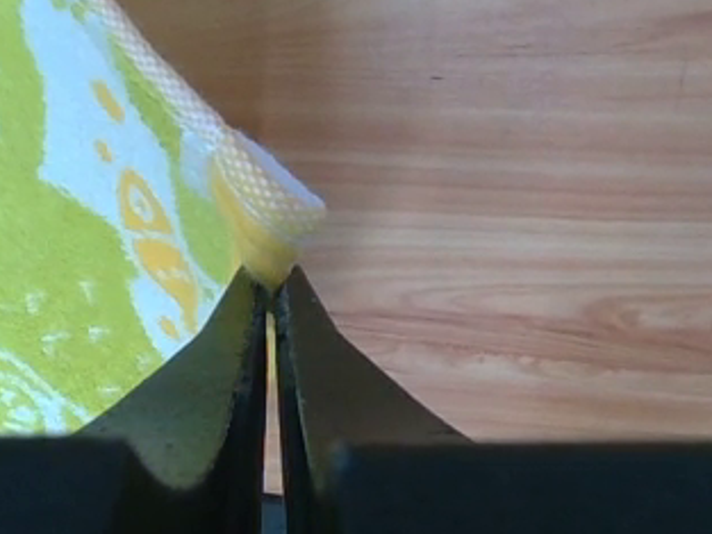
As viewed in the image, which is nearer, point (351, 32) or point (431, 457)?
point (431, 457)

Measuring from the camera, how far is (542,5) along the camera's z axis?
0.23 meters

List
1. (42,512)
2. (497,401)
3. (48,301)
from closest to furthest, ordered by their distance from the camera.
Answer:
(42,512)
(48,301)
(497,401)

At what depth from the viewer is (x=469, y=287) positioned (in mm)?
267

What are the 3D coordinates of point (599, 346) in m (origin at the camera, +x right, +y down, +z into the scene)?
(0.073, 0.023, 0.276)

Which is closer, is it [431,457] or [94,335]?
[431,457]

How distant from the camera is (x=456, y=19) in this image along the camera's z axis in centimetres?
23.5

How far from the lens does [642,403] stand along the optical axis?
0.931 ft

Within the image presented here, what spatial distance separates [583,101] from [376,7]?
63mm

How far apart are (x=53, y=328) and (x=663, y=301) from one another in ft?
0.60

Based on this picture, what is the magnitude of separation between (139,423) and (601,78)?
0.19 m

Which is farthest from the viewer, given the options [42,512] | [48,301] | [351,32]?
[48,301]

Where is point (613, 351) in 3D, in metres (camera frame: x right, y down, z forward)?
(0.077, 0.025, 0.277)

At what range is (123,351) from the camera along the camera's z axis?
0.27 metres

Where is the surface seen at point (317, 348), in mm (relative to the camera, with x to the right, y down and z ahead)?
(-5, 10, 110)

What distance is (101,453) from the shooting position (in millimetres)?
36

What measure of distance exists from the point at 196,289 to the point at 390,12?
0.10 metres

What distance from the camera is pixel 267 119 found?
245 millimetres

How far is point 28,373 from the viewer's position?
0.895ft

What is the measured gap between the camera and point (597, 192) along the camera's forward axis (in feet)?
0.84

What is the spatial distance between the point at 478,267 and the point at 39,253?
0.13 metres

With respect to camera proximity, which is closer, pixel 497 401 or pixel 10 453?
pixel 10 453

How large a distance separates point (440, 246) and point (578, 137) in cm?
5.0
